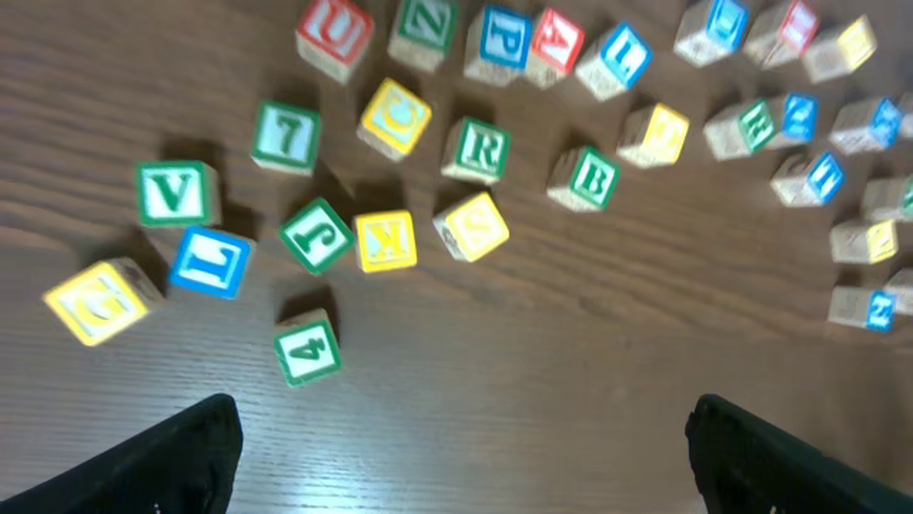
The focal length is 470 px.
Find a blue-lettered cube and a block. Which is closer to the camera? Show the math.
Blue-lettered cube: pixel (500, 36), depth ≈ 26.6 cm
Block: pixel (109, 297), depth ≈ 21.4 cm
Compare the depths: 21.4 < 26.6
Closer: block
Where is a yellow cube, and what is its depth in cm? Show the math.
Location: (388, 252)
Endpoints: (383, 213), (389, 270)
Apparent size = sqrt((389 - 383)^2 + (270 - 213)^2) = 57 px
Physical size ≈ 3.1 cm
Depth = focal length * physical size / apparent size = 470 * 3.1 / 57 = 25.6 cm
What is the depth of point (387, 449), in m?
0.292
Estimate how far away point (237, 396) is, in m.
0.263
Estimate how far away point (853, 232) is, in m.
0.383
